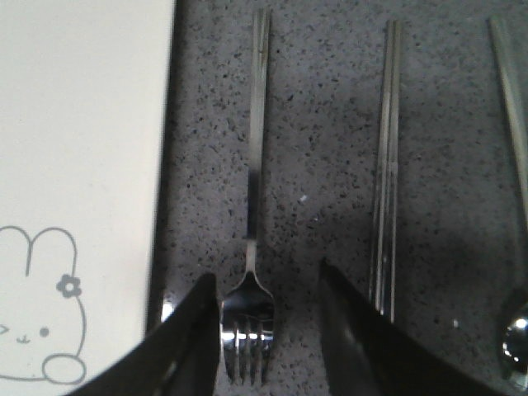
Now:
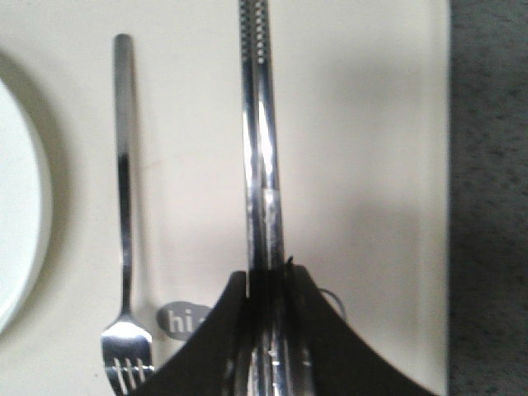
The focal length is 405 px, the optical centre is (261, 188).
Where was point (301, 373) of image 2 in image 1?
on the gripper
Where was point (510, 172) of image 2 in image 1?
[228, 121]
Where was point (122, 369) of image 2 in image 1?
moved
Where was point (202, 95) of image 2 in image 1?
out of view
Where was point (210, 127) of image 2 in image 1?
out of view
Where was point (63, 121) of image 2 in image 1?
out of view
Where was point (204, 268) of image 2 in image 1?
out of view
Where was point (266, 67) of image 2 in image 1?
moved
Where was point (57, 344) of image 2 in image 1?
out of view
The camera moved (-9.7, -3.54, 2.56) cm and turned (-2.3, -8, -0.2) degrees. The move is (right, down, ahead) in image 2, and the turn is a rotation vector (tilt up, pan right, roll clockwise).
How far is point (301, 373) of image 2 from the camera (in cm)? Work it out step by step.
Same point in image 1: it moves with the camera, so can't triangulate
Depth: about 8.7 cm
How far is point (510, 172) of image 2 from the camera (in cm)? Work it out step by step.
Same point in image 1: (228, 121)
Lens distortion: small
With the camera's turn undone = (228, 121) rotated by (2.3, 8, 0.2) degrees = (285, 104)
Disparity in x = 285 - 510 = -225 px
Pixels from centre = 285 - 261 = 24 px
Depth = (focal length * move right - pixels from centre * move ahead) / disparity = (405 * (-9.7) - 24 * 2.56) / (-225) = (-3928.5 - 61.44) / (-225) = -3989.94 / (-225) = 17.7 cm
